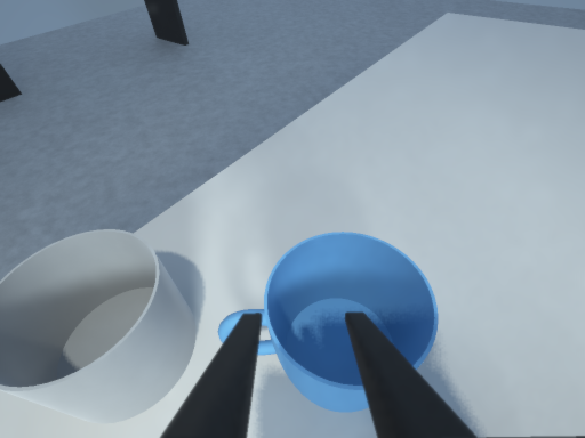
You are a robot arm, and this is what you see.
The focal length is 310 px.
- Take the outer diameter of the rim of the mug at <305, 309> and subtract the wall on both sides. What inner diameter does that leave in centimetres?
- 9.4 centimetres
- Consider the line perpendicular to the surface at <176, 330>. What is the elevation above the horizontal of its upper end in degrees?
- 0 degrees
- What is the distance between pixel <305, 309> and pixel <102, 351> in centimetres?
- 16.3 centimetres
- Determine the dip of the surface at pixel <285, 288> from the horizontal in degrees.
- 87 degrees
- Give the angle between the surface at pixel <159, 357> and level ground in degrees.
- 90 degrees
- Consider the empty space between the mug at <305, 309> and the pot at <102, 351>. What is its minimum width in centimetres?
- 3.3 centimetres
